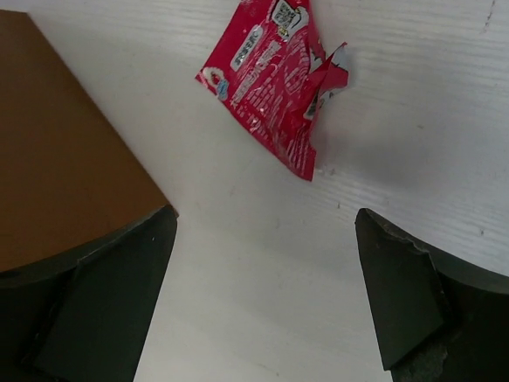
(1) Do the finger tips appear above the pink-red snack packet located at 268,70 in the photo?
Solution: No.
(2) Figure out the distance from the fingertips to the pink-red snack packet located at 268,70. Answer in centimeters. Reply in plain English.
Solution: Straight-line range from the fingertips to the pink-red snack packet located at 268,70: 10.2 cm.
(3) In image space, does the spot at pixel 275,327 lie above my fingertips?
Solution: No.
